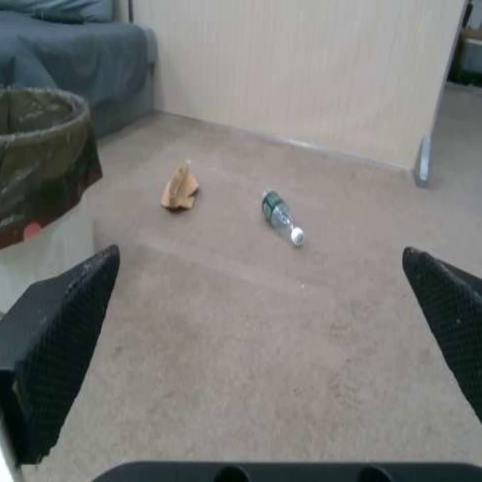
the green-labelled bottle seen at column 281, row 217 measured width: 5.9 centimetres
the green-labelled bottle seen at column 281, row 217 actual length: 15.3 centimetres
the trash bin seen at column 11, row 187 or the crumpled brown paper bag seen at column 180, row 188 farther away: the crumpled brown paper bag
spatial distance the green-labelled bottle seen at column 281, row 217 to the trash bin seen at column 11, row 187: 58.1 centimetres
